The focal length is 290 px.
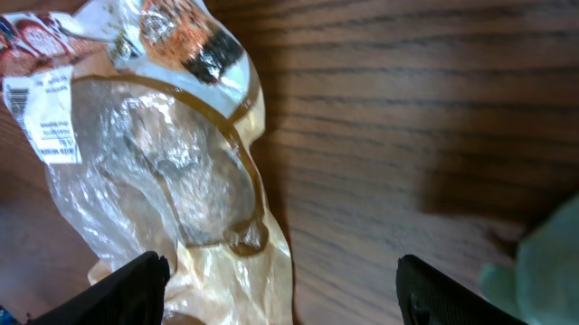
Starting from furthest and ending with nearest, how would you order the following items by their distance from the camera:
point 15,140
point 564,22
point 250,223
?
point 15,140
point 250,223
point 564,22

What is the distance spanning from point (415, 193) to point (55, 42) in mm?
162

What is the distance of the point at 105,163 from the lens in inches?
5.06

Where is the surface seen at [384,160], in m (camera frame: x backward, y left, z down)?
(-0.110, -0.037, 0.000)

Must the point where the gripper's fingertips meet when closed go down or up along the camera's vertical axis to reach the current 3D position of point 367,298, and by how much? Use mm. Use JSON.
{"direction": "down", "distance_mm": 28}

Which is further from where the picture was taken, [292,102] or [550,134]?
[292,102]

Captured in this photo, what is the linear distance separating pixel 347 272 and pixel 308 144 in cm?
6.2

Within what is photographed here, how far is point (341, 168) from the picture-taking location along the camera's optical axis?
0.391 feet

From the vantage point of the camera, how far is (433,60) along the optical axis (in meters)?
0.092

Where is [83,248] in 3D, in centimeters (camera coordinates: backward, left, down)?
(-26.8, 18.8, 8.1)

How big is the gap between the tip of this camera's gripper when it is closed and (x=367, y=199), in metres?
0.045

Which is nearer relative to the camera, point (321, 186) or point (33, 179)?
point (321, 186)

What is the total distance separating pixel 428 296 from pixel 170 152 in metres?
0.104

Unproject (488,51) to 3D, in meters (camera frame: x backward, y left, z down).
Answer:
(-0.085, -0.059, -0.032)

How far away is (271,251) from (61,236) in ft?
0.833

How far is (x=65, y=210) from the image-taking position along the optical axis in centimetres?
14.5

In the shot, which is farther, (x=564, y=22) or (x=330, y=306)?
(x=330, y=306)

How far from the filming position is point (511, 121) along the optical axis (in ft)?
0.288

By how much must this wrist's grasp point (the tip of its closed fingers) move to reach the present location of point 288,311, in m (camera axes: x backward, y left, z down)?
(-0.064, -0.001, 0.047)

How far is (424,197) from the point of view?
10.7cm

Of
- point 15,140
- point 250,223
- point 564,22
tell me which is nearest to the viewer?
point 564,22

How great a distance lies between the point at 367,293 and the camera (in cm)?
13.3

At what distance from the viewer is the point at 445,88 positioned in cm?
9.3

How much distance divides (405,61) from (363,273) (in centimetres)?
9.1

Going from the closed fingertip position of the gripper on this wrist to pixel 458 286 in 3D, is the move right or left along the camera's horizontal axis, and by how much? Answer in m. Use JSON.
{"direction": "right", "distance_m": 0.043}

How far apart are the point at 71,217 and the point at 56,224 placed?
0.179 metres

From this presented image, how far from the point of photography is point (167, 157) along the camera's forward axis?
0.400 feet
